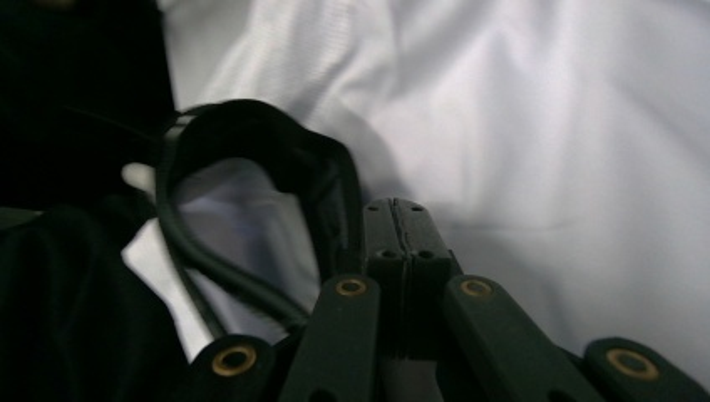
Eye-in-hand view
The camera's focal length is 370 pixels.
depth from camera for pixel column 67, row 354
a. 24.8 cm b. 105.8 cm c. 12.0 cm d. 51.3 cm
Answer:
a. 24.8 cm
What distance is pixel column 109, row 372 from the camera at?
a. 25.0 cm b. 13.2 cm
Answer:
a. 25.0 cm
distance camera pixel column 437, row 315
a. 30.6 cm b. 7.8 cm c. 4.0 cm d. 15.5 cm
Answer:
b. 7.8 cm
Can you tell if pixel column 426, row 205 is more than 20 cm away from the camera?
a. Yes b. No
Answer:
b. No
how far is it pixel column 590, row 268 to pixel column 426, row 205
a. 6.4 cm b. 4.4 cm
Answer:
b. 4.4 cm
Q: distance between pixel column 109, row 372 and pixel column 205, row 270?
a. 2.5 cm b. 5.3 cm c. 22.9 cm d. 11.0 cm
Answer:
c. 22.9 cm
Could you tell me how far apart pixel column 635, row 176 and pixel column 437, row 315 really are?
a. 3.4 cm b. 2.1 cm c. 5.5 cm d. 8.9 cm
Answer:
c. 5.5 cm
